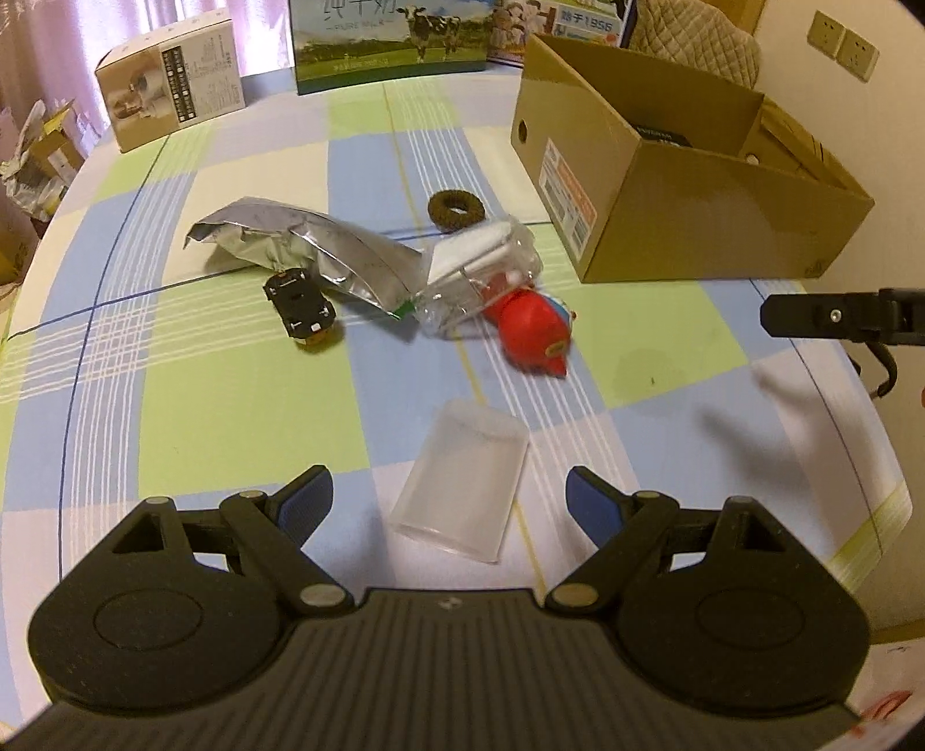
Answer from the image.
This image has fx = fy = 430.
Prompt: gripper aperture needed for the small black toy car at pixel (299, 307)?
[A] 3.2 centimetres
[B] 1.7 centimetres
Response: A

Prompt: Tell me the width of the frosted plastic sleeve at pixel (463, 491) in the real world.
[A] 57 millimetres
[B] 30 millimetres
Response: A

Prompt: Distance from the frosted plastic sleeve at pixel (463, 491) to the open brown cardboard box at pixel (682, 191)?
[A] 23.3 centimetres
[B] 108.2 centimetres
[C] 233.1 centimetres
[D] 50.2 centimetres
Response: A

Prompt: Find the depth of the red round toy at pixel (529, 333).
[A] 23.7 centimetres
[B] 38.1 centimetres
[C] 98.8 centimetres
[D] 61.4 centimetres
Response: A

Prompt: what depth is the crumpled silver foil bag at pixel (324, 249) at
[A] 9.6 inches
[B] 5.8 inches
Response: A

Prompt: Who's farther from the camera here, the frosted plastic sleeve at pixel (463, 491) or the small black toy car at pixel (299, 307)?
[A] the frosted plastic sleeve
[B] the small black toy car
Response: B

